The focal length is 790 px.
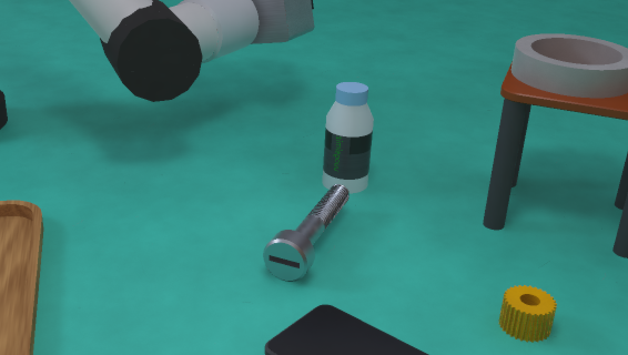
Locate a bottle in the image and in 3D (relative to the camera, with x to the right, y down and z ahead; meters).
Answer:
(348, 139), at (0.033, -0.036, 0.737)

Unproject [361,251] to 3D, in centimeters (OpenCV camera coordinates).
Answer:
(4.0, 6.3, 67.0)

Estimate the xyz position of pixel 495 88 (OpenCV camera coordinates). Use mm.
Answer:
(240, -119, 1054)

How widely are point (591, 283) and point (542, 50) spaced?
0.708 feet

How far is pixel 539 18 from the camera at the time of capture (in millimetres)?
1390

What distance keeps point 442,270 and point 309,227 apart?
115 millimetres

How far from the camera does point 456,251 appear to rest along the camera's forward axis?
679 mm

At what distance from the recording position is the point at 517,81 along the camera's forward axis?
0.682 meters

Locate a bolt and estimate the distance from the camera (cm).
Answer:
(297, 245), 60.5 cm

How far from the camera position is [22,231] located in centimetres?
66.3

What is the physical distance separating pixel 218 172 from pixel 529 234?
0.304 metres

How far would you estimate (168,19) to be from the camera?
0.695 meters

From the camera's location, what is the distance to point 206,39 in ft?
2.529

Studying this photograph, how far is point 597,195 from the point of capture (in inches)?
30.97

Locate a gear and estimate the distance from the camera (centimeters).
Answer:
[527, 313], 56.3 centimeters

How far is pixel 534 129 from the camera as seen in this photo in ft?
3.060
